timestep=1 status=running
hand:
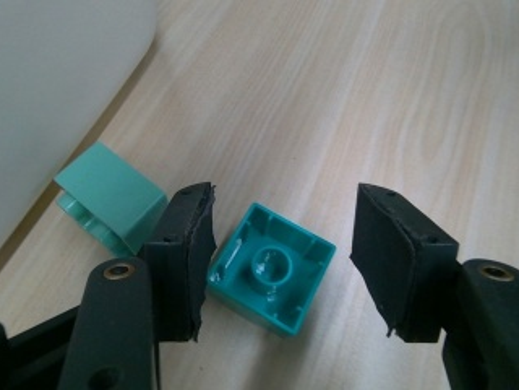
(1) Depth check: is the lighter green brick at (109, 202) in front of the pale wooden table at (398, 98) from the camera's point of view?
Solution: Yes
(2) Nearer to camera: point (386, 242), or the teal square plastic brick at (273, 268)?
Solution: point (386, 242)
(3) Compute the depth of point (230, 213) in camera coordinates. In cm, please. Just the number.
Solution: 14.3
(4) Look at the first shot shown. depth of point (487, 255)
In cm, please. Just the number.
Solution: 14.4
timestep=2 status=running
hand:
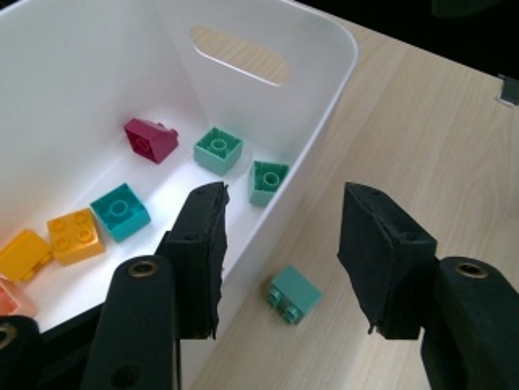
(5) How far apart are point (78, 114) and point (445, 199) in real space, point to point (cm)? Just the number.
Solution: 32.1
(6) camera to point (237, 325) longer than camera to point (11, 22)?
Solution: Yes
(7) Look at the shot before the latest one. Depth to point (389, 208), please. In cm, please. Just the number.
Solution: 8.6
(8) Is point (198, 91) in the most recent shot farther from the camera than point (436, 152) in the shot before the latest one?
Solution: Yes
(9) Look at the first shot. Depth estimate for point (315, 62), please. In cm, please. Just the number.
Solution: 18.5
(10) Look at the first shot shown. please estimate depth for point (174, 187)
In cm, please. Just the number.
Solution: 14.6
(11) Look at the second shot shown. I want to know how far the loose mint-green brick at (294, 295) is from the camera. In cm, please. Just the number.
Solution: 23.6
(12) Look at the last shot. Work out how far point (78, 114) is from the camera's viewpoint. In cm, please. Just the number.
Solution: 26.3
